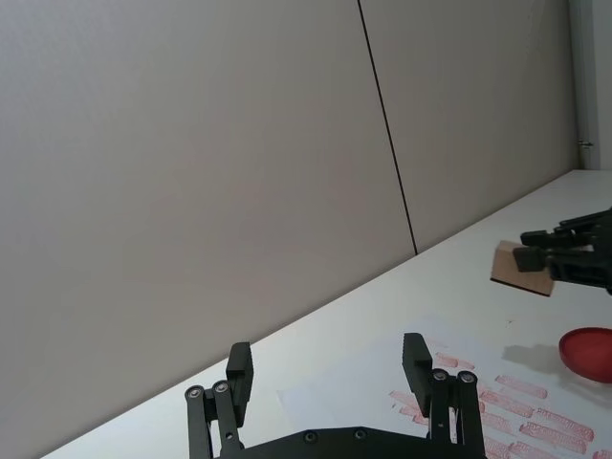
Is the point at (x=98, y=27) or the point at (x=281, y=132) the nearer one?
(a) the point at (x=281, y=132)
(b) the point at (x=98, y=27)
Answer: (b) the point at (x=98, y=27)
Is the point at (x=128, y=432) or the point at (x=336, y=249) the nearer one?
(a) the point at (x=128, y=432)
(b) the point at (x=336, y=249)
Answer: (a) the point at (x=128, y=432)
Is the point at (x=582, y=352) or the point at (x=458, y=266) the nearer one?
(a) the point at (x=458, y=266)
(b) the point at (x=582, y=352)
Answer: (b) the point at (x=582, y=352)
